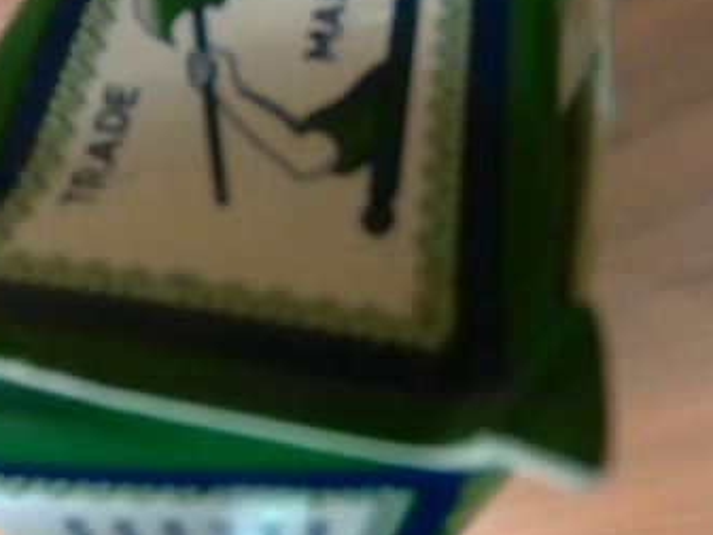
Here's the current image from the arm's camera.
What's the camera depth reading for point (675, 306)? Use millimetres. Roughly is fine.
137 mm
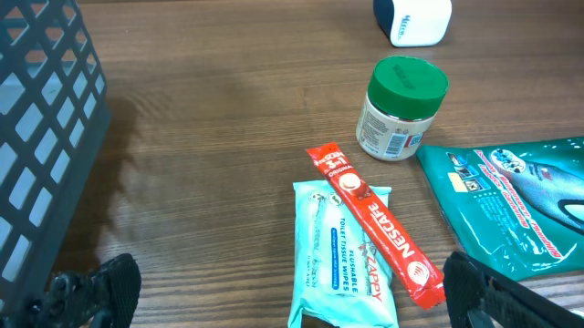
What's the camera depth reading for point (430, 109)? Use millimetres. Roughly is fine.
249 mm
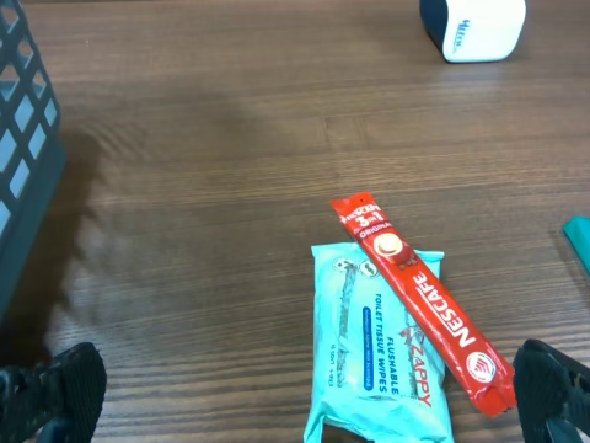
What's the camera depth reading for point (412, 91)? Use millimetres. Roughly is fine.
409 mm
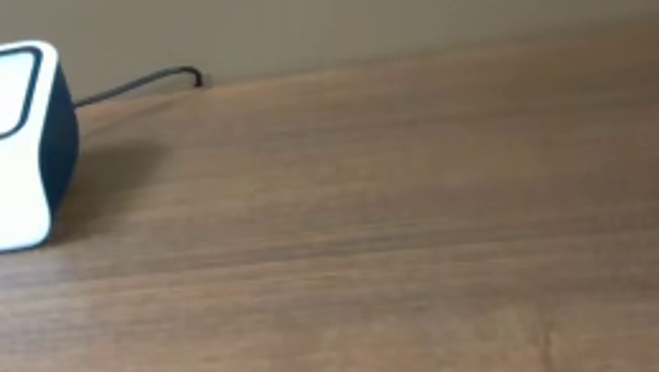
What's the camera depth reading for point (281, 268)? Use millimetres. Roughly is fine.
426 mm
